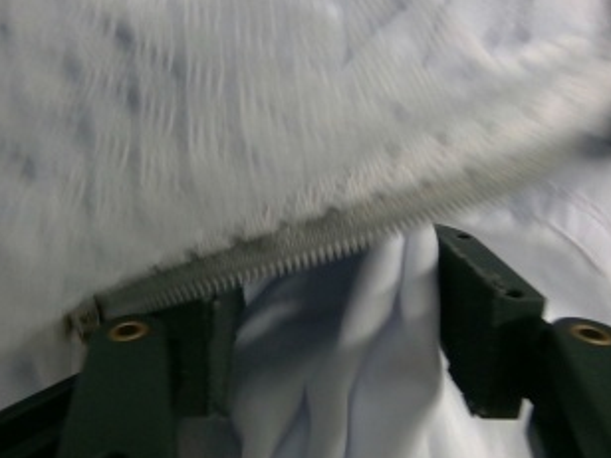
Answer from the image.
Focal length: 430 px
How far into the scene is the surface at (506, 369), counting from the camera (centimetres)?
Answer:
6.9 centimetres
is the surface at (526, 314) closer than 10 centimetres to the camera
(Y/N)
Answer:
Y
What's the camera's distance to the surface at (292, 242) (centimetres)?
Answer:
7.4 centimetres
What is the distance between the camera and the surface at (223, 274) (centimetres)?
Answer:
7.5 centimetres
